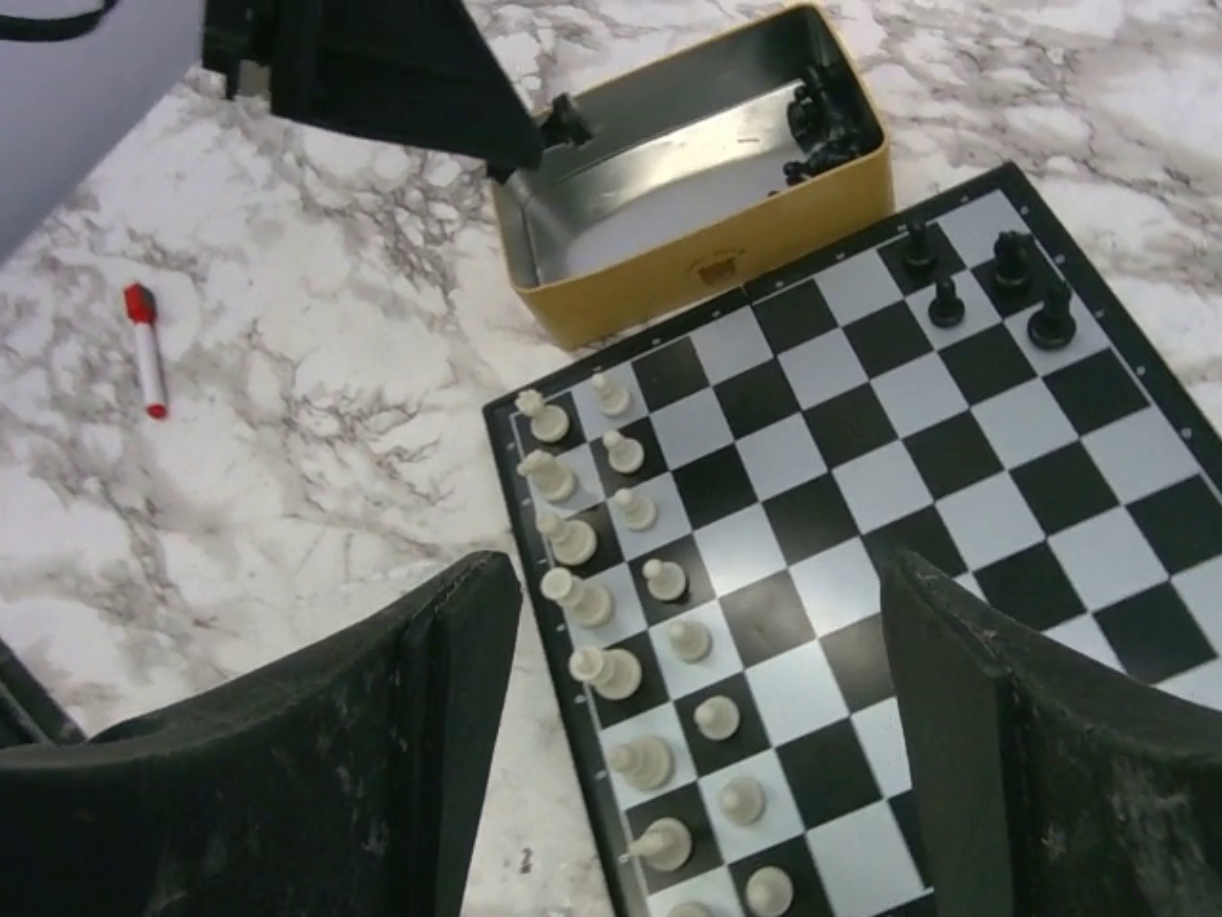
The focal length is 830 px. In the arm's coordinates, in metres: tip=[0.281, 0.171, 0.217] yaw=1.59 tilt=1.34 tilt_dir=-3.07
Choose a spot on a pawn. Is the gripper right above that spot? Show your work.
Pawn: pixel (1054, 316)
Where the gripper would land: (823, 729)
Offset right in the picture ≈ 0.107 m
Offset up in the picture ≈ 0.154 m
Picture right, in the arm's axes = (cos(yaw), sin(yaw)) = (cos(1.59), sin(1.59)) = (-0.019, 1.000)
Picture up, in the arm's axes = (-sin(yaw), cos(yaw)) = (-1.000, -0.019)
Move = offset right × picture right + offset up × picture up = 0.107 × (-0.019, 1.000) + 0.154 × (-1.000, -0.019) = (-0.156, 0.104) m
Target = tip + move = (0.281, 0.171) + (-0.156, 0.104) = (0.125, 0.275) m
Length of the move = √((-0.156)² + 0.104²) = 0.187 m
Lined up (within 0.02 m)? 0.187 ≥ 0.02, so no
